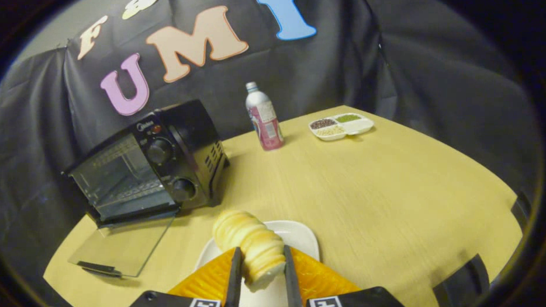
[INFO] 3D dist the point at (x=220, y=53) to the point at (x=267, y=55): 175 mm
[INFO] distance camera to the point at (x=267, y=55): 627 mm
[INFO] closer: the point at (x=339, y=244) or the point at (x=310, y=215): the point at (x=339, y=244)
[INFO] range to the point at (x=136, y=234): 273 mm
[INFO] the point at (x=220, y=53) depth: 609 mm
